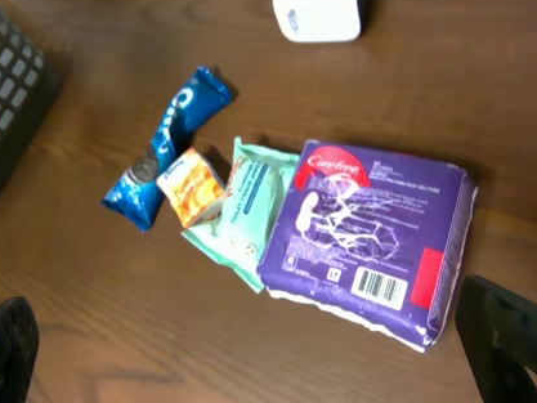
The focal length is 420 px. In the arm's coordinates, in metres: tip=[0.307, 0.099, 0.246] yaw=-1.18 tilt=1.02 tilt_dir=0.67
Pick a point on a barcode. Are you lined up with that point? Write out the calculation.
Barcode: at (380, 287)
Going straight down, the gripper lands at: (384, 385)
Offset right in the picture ≈ 0.014 m
Offset up in the picture ≈ 0.053 m
Picture right, in the arm's axes = (cos(yaw), sin(yaw)) = (cos(-1.18), sin(-1.18)) = (0.381, -0.925)
Picture up, in the arm's axes = (-sin(yaw), cos(yaw)) = (0.925, 0.381)
Move = offset right × picture right + offset up × picture up = 0.014 × (0.381, -0.925) + 0.053 × (0.925, 0.381) = (0.054, 0.007) m
Goal = tip + move = (0.307, 0.099) + (0.054, 0.007) = (0.361, 0.106) m
Distance to move = √(0.054² + 0.007²) = 0.054 m
Lined up (within 0.02 m)? 0.054 ≥ 0.02, so no
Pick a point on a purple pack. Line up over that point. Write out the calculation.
Purple pack: at (362, 256)
Going straight down, the gripper lands at: (384, 385)
Offset right in the picture ≈ 0.006 m (as if seen from straight overhead; perspective puts the point's pixel left of the landing spot)
Offset up in the picture ≈ 0.073 m
Picture right, in the arm's axes = (cos(yaw), sin(yaw)) = (cos(-1.18), sin(-1.18)) = (0.381, -0.925)
Picture up, in the arm's axes = (-sin(yaw), cos(yaw)) = (0.925, 0.381)
Move = offset right × picture right + offset up × picture up = 0.006 × (0.381, -0.925) + 0.073 × (0.925, 0.381) = (0.070, 0.022) m
Goal = tip + move = (0.307, 0.099) + (0.070, 0.022) = (0.377, 0.121) m
Distance to move = √(0.070² + 0.022²) = 0.073 m
Already lined up (within 0.02 m)? 0.073 ≥ 0.02, so no
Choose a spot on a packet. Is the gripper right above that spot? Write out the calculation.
Packet: at (133, 197)
Going straight down, the gripper lands at: (384, 385)
Offset right in the picture ≈ -0.216 m
Offset up in the picture ≈ 0.177 m
Picture right, in the arm's axes = (cos(yaw), sin(yaw)) = (cos(-1.18), sin(-1.18)) = (0.381, -0.925)
Picture up, in the arm's axes = (-sin(yaw), cos(yaw)) = (0.925, 0.381)
Move = offset right × picture right + offset up × picture up = -0.216 × (0.381, -0.925) + 0.177 × (0.925, 0.381) = (0.081, 0.267) m
Goal = tip + move = (0.307, 0.099) + (0.081, 0.267) = (0.388, 0.366) m
Distance to move = √(0.081² + 0.267²) = 0.279 m
Lined up (within 0.02 m)? 0.279 ≥ 0.02, so no
